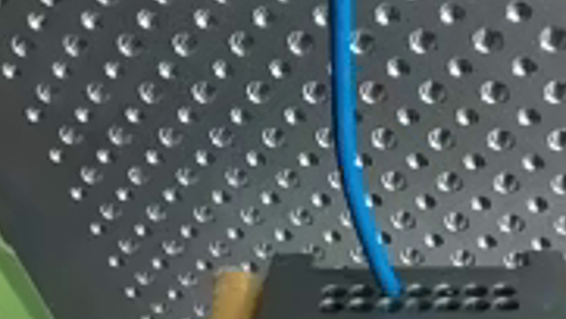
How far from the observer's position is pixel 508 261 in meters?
0.337

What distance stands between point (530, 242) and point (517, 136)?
2.01 inches

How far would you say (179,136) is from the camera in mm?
348

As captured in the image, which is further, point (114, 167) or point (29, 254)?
point (29, 254)

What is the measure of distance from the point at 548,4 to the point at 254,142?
118mm

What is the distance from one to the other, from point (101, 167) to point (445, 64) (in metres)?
0.146

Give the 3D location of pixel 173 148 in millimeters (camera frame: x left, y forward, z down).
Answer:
(39, 349, -4)

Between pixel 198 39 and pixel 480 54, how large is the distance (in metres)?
0.091

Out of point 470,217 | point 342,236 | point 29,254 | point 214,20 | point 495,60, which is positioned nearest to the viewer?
point 495,60

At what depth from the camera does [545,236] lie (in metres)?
0.326

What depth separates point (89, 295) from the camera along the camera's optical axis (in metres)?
0.432

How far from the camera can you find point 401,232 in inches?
13.61

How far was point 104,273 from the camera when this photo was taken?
1.363 ft

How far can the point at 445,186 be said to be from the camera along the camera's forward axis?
32.5 cm

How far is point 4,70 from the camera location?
13.65 inches

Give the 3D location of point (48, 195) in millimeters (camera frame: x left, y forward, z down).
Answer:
(91, 389, 14)

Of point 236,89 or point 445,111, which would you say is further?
point 236,89

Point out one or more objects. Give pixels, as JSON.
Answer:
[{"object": "blue cable", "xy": [342, 32]}]
